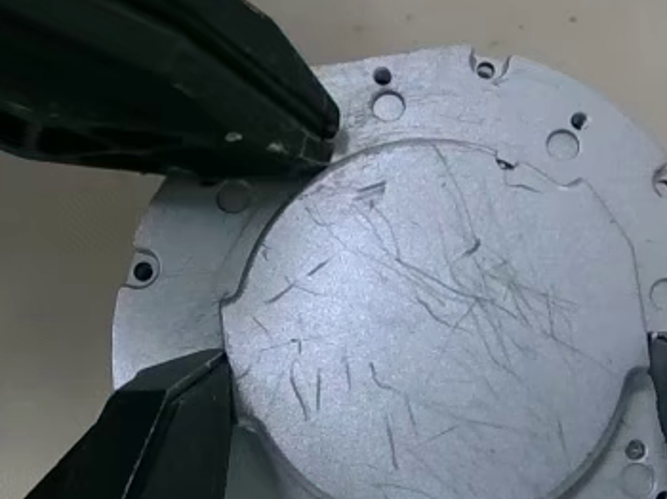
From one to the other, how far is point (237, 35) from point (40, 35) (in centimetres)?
2.2

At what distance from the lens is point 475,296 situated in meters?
0.10

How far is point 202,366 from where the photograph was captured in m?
0.09

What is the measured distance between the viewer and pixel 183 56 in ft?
0.27

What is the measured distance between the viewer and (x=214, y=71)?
0.09 meters

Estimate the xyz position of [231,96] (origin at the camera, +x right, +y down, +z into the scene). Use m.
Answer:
(-0.012, -0.018, 0.090)

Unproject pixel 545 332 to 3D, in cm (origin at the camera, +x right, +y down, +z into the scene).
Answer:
(2.8, 1.1, 9.9)

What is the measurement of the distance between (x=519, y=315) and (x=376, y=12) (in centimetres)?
6.6

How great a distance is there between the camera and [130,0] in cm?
7.9

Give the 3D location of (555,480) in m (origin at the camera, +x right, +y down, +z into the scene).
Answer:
(0.029, 0.030, 0.095)

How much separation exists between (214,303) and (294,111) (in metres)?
0.03

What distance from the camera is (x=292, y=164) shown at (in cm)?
10.2

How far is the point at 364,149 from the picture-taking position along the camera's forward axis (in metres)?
0.11

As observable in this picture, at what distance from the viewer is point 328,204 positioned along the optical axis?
0.10 metres

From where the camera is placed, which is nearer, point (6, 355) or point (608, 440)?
point (608, 440)

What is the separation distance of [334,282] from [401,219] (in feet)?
0.04

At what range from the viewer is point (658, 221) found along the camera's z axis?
10.5 centimetres

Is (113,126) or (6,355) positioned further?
(6,355)

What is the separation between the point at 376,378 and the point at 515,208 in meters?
0.03

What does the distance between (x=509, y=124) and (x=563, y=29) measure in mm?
43
